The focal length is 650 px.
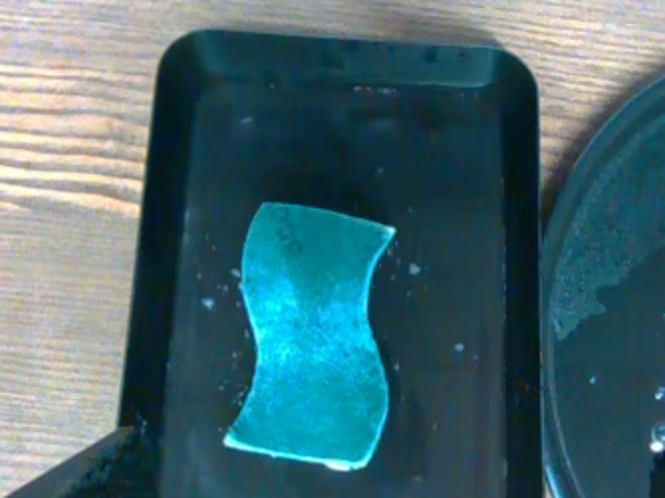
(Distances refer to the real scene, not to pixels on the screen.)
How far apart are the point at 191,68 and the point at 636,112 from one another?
0.775 ft

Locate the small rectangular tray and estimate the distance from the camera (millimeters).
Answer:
(342, 98), 353 millimeters

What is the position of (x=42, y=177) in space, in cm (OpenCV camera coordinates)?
(-14.9, -3.7, 35.3)

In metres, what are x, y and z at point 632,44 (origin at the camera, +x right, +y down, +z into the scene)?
(0.176, -0.120, 0.359)

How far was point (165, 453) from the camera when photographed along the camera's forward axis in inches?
12.62

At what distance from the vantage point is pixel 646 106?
1.093 feet

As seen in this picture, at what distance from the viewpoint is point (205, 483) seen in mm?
317

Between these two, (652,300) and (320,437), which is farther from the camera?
(652,300)

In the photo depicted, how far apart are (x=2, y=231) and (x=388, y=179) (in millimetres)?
199

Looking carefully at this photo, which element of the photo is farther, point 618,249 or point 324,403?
point 618,249

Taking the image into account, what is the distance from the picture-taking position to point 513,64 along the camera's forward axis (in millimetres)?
316

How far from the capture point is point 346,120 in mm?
351

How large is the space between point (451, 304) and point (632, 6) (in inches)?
8.33

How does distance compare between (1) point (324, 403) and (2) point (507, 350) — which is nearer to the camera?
(1) point (324, 403)

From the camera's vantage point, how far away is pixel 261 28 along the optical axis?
0.367 m

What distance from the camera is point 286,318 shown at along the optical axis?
30.3cm

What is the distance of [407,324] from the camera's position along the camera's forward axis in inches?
12.96

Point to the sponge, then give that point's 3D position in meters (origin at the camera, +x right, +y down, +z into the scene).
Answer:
[312, 336], at (-0.008, 0.040, 0.300)

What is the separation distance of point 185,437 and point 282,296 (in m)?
0.085
